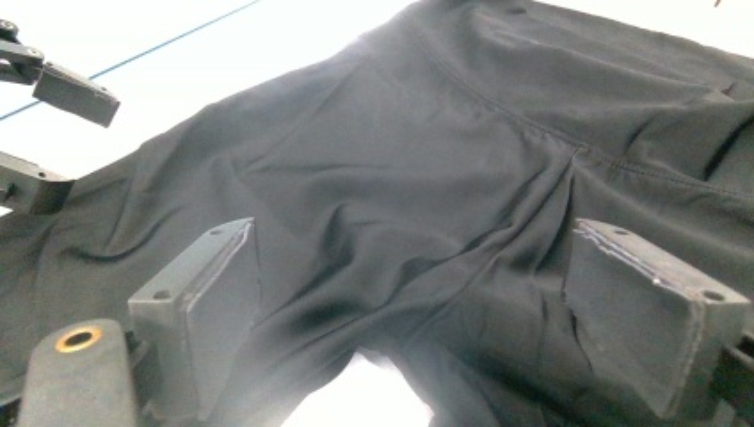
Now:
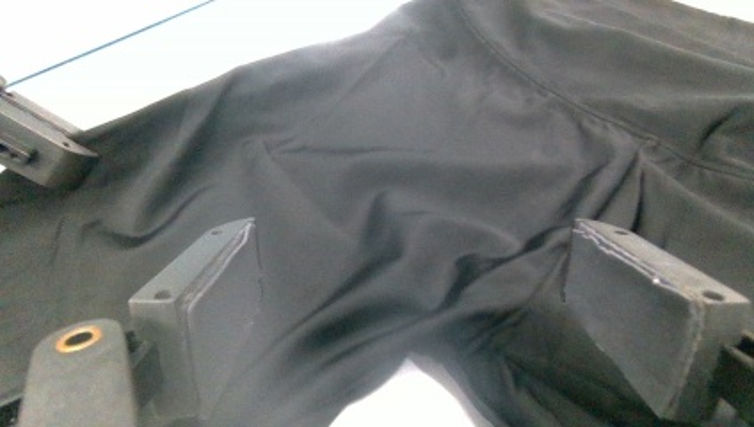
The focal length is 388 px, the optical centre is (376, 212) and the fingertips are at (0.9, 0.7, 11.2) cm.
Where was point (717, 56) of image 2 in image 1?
[642, 69]
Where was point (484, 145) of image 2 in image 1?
[434, 157]
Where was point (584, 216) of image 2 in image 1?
[520, 219]
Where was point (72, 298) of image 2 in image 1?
[52, 316]
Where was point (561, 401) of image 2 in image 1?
[488, 381]
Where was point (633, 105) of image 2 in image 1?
[569, 116]
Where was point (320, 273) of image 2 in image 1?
[282, 279]
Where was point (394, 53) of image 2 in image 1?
[354, 77]
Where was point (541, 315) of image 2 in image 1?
[468, 307]
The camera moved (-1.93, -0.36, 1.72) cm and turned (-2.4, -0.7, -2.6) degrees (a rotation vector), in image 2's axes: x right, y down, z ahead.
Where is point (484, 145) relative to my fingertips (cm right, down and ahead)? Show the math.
Same point in image 1: (434, 157)
Lens distortion: small
With the camera's turn undone = (434, 157) rotated by (2.4, 0.7, 2.6) degrees = (442, 143)
Disparity in x = 442 − 484 = -42 px
Pixels from centre = 442 − 376 = 66 px
Depth = (focal length × move right − pixels from centre × move ahead) / disparity = (388 × (-1.93) − 66 × 1.72) / (-42) = (-748.84 − 113.52) / (-42) = -862.36 / (-42) = 20.5 cm
Right of the camera = (x − centre x) × depth / focal length = (484 − 376) × 20.5 / 388 = 5.7 cm
Down from the camera = (y − centre y) × depth / focal length = (145 − 212) × 20.5 / 388 = -3.5 cm
From the fingertips = (right, down, depth) − fingertips = (5.7, -3.5, 20.5) − (0.9, 0.7, 11.2) = (4.8, -4.2, 9.3) cm
Between the fingers? no
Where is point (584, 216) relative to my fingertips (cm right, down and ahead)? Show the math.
Same point in image 1: (520, 219)
Lens distortion: small
With the camera's turn undone = (520, 219) rotated by (2.4, 0.7, 2.6) degrees = (525, 209)
Disparity in x = 525 − 584 = -59 px
Pixels from centre = 525 − 376 = 149 px
Depth = (focal length × move right − pixels from centre × move ahead) / disparity = (388 × (-1.93) − 149 × 1.72) / (-59) = (-748.84 − 256.28) / (-59) = -1005.12 / (-59) = 17.0 cm
Right of the camera = (x − centre x) × depth / focal length = (584 − 376) × 17.0 / 388 = 9.1 cm
Down from the camera = (y − centre y) × depth / focal length = (216 − 212) × 17.0 / 388 = 0.2 cm
From the fingertips = (right, down, depth) − fingertips = (9.1, 0.2, 17.0) − (0.9, 0.7, 11.2) = (8.2, -0.5, 5.8) cm
Between the fingers? no
